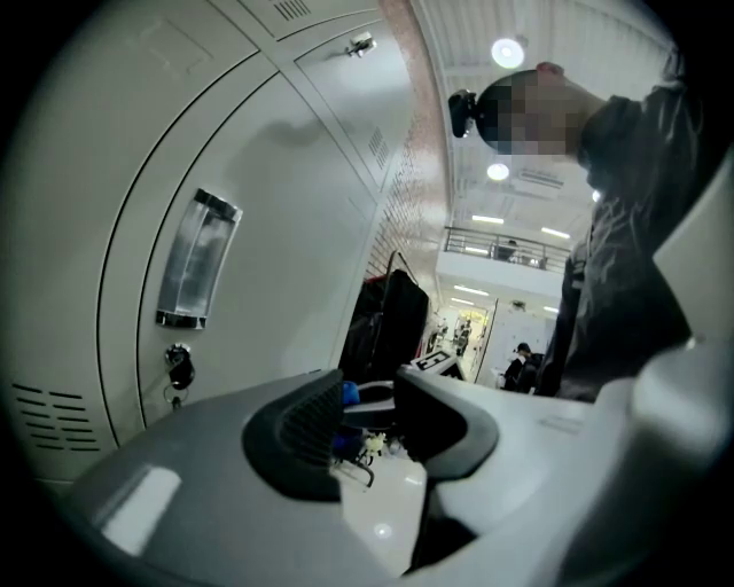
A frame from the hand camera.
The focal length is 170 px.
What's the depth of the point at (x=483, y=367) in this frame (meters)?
2.868 m
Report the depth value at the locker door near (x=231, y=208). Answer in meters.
0.110 m
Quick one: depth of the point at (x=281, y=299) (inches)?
7.0 in
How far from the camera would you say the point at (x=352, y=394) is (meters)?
0.214 m
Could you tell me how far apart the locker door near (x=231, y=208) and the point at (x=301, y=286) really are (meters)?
0.112 m
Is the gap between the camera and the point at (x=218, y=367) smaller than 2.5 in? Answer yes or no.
no
